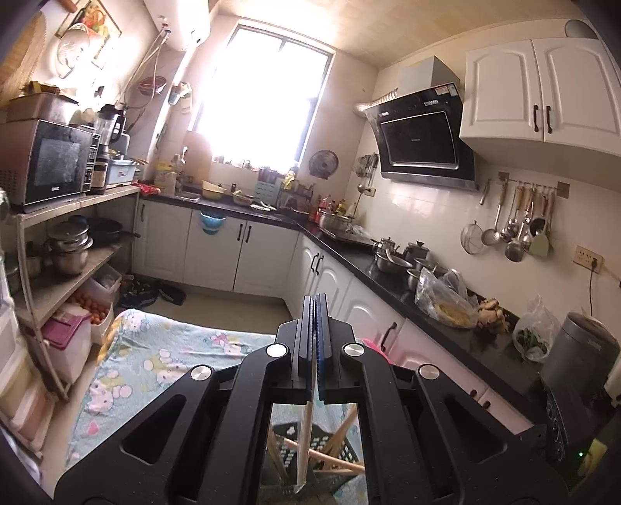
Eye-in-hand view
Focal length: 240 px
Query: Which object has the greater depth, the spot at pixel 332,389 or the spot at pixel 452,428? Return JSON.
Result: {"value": "spot at pixel 332,389"}
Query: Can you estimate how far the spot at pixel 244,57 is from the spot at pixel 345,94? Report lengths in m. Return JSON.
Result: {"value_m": 1.150}
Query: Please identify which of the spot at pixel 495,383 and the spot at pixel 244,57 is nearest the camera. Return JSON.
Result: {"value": "spot at pixel 495,383"}
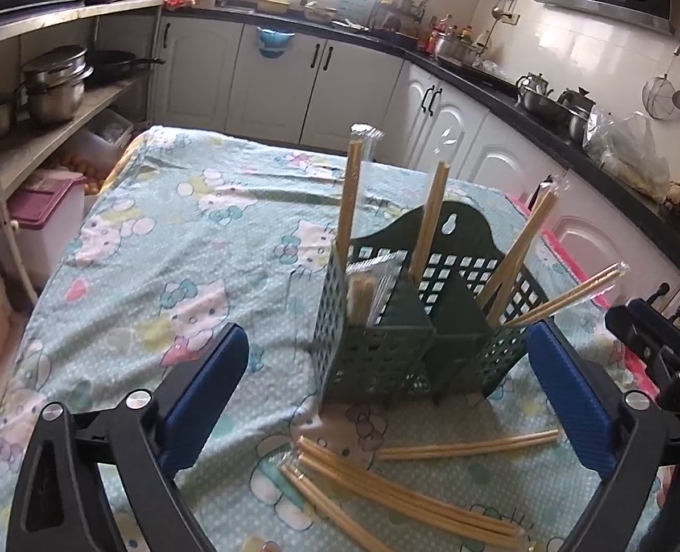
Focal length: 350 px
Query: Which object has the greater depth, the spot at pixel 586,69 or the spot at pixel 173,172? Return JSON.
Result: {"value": "spot at pixel 586,69"}
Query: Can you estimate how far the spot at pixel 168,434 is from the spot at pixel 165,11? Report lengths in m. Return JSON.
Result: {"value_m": 1.790}
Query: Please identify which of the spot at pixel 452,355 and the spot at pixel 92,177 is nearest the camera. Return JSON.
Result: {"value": "spot at pixel 452,355"}
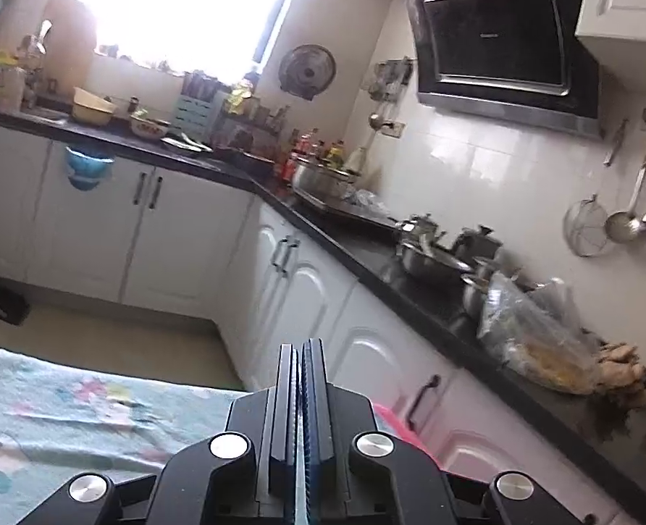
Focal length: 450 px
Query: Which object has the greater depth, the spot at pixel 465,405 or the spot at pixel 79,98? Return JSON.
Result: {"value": "spot at pixel 79,98"}
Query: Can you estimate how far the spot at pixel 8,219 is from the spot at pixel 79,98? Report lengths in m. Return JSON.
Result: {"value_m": 0.612}
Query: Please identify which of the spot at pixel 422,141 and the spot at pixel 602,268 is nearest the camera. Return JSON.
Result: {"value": "spot at pixel 602,268"}
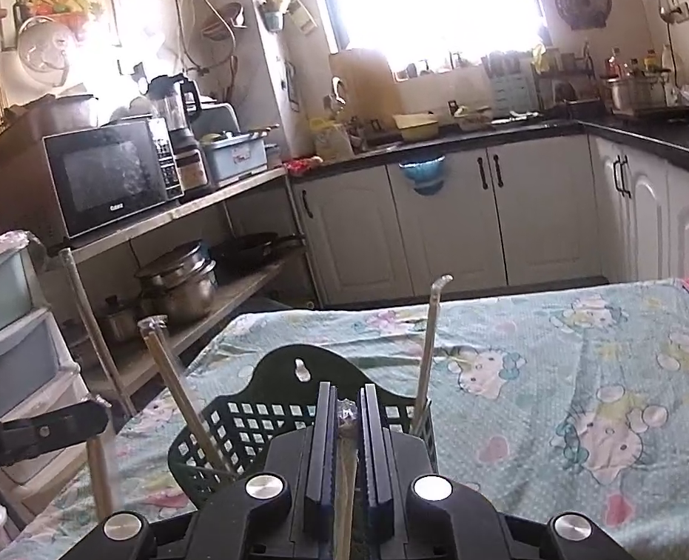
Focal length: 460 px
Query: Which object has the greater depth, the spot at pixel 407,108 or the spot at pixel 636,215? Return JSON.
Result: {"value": "spot at pixel 407,108"}
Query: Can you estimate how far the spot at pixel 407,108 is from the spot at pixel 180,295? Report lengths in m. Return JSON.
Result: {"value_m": 1.519}
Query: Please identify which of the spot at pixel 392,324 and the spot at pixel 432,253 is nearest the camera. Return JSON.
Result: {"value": "spot at pixel 392,324"}
